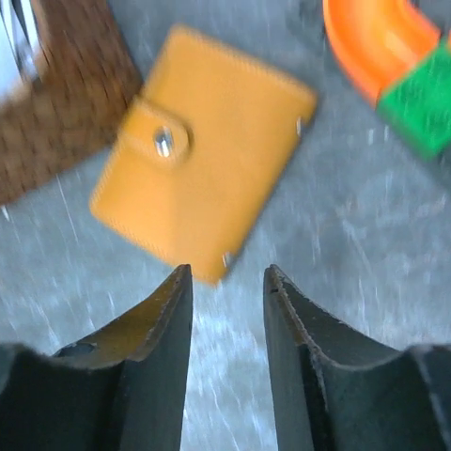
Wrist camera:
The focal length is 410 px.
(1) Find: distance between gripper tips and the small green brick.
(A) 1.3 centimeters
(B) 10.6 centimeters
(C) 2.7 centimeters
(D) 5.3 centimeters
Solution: (B)
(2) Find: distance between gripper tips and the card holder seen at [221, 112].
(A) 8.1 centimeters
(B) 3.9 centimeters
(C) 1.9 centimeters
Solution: (A)
